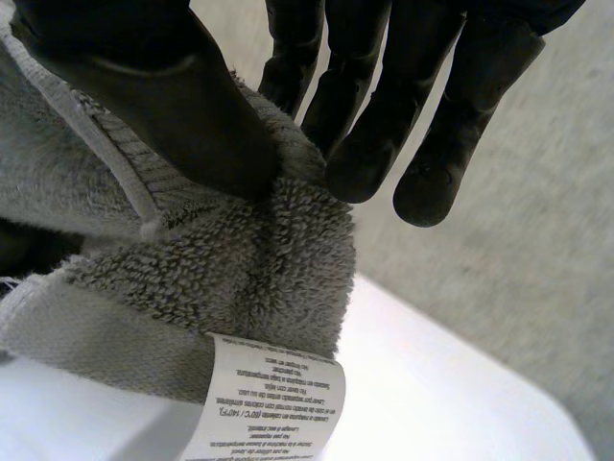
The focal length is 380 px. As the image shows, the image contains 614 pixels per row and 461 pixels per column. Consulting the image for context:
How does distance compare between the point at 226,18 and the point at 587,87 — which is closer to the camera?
the point at 587,87

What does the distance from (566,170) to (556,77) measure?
13.8 cm

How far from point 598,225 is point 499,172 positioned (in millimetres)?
160

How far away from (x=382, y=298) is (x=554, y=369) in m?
0.298

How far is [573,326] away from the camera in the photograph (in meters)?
0.592

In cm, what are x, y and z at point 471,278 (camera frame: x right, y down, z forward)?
(28.2, 8.5, 63.2)

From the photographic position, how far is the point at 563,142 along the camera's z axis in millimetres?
560

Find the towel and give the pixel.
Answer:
(222,279)

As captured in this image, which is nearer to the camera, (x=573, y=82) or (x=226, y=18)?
(x=573, y=82)

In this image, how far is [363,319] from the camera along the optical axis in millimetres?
567

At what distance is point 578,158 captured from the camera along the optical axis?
1.829 feet

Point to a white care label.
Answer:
(270, 404)

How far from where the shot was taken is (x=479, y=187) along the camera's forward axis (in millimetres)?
608

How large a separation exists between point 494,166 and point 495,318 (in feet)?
0.824

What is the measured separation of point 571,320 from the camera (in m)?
0.591

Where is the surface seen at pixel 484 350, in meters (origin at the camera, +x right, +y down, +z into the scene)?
(0.310, 0.209, 0.641)

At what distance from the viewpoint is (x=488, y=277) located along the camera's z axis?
0.622 meters

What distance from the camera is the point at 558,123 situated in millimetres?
559
